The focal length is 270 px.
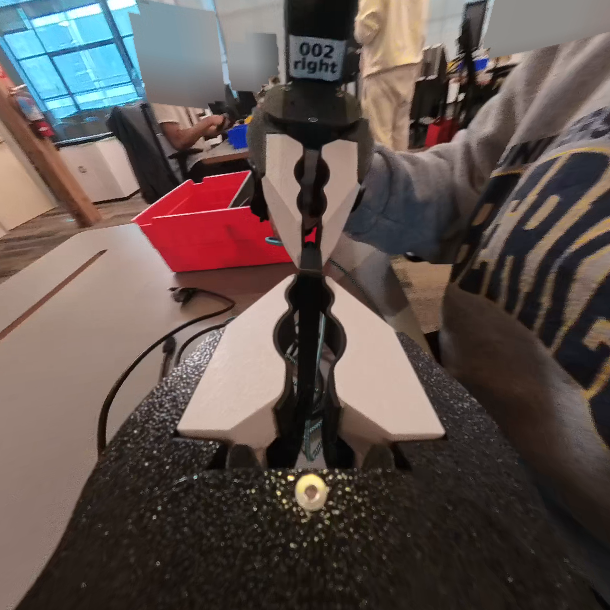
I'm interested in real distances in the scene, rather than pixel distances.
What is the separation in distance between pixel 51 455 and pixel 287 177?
1.035 ft

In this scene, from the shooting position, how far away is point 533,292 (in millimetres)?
217

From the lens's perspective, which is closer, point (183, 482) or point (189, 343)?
point (183, 482)

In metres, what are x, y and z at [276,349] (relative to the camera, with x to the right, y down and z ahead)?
(-0.010, 0.014, 0.088)

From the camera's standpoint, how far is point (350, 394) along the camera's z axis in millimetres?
73

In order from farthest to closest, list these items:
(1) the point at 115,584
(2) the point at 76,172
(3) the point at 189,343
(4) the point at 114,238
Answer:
(2) the point at 76,172
(4) the point at 114,238
(3) the point at 189,343
(1) the point at 115,584

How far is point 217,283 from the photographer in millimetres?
429

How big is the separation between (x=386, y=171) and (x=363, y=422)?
0.307 metres

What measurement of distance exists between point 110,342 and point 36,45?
613.7 centimetres

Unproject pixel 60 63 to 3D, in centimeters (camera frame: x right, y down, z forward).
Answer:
(-356.4, -352.3, 395.6)

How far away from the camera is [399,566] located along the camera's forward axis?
4.1 cm

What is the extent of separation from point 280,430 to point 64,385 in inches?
14.16

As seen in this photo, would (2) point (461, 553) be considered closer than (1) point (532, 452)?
Yes

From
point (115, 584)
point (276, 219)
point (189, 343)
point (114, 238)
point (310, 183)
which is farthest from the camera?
point (114, 238)

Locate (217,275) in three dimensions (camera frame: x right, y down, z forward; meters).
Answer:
(-0.147, -0.050, 0.448)

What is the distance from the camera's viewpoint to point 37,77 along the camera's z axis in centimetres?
392.9

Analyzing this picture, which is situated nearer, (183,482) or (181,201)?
(183,482)

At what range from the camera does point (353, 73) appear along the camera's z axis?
3.631 metres

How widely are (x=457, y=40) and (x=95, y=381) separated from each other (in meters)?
2.863

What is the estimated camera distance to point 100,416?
0.866 ft

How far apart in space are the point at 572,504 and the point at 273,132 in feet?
1.189

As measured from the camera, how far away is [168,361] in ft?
1.029

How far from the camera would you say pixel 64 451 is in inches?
9.69
